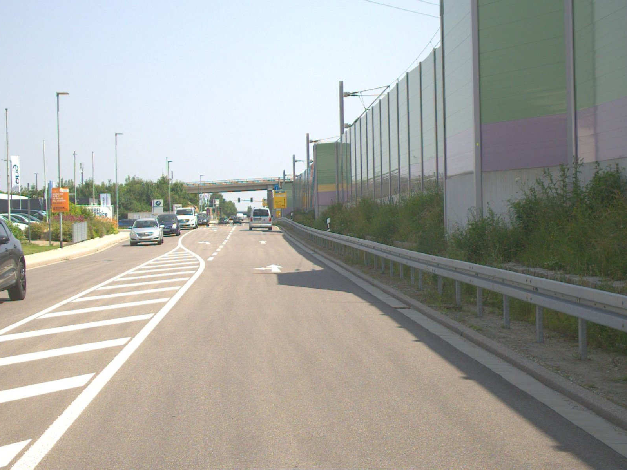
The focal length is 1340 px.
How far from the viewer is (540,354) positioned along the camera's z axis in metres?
14.1

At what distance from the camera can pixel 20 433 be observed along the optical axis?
9282mm

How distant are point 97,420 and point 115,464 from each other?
172cm

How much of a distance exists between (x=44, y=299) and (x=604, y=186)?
1045 centimetres

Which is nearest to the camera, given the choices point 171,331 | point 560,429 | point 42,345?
point 560,429

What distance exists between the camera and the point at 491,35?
2871 cm

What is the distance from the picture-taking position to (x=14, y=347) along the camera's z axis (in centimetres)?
1573

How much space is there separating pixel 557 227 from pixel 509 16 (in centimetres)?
567

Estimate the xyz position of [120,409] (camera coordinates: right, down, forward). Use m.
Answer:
(-1.50, 1.35, 10.39)

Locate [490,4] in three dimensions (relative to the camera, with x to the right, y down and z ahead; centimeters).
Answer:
(377, -490, 2869)

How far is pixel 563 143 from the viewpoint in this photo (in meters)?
26.6

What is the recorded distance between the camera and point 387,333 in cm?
1725

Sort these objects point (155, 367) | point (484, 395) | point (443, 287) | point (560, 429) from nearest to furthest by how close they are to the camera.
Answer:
point (560, 429)
point (484, 395)
point (155, 367)
point (443, 287)

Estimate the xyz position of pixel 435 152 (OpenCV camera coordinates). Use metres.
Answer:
(4.37, -2.91, 48.06)

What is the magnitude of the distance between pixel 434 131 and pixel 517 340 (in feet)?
107

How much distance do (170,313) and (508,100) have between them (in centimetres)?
1109

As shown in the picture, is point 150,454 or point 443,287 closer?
point 150,454

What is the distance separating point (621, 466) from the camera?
27.0 ft

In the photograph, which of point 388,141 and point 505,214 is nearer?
point 505,214

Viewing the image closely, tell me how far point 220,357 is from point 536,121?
14812 millimetres

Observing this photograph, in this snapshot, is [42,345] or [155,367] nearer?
[155,367]

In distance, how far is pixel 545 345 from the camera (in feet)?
49.9

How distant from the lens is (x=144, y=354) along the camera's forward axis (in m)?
14.5
